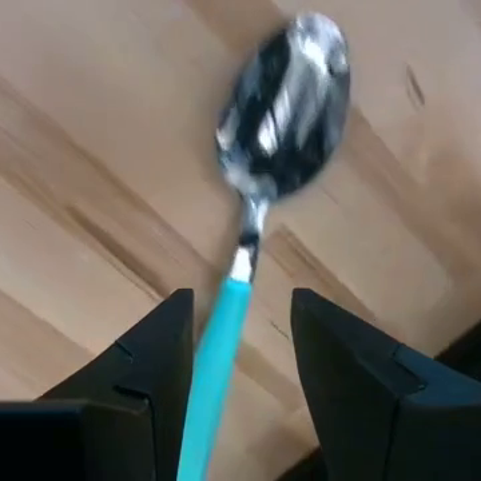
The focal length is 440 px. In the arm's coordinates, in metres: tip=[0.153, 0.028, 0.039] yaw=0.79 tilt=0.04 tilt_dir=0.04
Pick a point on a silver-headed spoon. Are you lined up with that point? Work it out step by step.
Silver-headed spoon: at (274, 114)
Spot straight below the gripper: (239, 242)
Error right in the image ~ 0.009 m
Error up in the image ~ 0.045 m
Image right, in the arm's axes = (cos(yaw), sin(yaw)) = (cos(0.79), sin(0.79)) = (0.704, 0.710)
Image up, in the arm's axes = (-sin(yaw), cos(yaw)) = (-0.710, 0.704)
Move = error right * image right + error up * image up = 0.009 * (0.704, 0.710) + 0.045 * (-0.710, 0.704) = (-0.026, 0.038) m
New position = tip + move = (0.153, 0.028) + (-0.026, 0.038) = (0.127, 0.066) m
Length of the move = sqrt((-0.026)**2 + 0.038**2) = 0.046 m
Lined up (within 0.02 m)? 0.046 >= 0.02, so no
